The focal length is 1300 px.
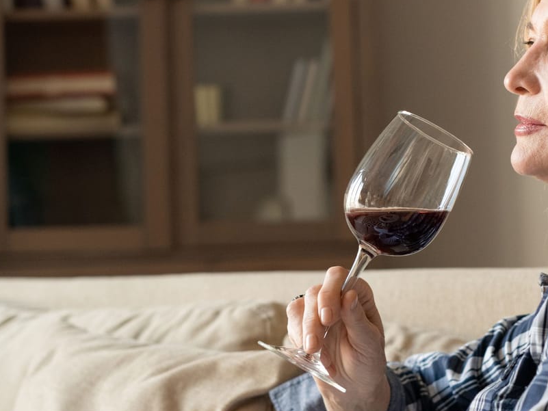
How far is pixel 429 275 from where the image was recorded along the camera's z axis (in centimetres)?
168

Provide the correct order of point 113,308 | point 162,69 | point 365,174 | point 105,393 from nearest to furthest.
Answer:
point 365,174 → point 105,393 → point 113,308 → point 162,69

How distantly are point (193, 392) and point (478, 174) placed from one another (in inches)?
85.5

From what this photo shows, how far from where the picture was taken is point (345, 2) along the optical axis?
3.18 metres

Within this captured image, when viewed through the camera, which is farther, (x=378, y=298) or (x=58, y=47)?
(x=58, y=47)

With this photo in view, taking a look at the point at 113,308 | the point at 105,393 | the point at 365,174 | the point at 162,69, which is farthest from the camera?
the point at 162,69

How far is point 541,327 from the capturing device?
106 cm

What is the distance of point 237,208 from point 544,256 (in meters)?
0.85

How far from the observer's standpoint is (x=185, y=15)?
3.24m

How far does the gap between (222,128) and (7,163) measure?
1.75 feet

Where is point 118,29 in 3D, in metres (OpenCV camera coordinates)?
(-0.38, -0.44, 3.27)

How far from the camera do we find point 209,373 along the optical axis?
4.77 ft

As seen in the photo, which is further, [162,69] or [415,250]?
[162,69]

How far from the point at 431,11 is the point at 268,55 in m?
0.55

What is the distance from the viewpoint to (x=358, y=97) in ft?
10.4

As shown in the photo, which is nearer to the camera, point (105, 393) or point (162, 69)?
point (105, 393)

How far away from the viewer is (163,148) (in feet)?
10.6

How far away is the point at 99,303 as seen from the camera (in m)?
2.02

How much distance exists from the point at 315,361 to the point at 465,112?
2.39m

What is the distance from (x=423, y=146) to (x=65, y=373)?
614 millimetres

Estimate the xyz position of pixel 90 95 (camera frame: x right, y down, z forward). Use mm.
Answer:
(-452, -271, 3267)

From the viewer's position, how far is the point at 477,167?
350 centimetres

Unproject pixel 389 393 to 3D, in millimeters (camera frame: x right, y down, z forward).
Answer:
(117, 191, 1306)
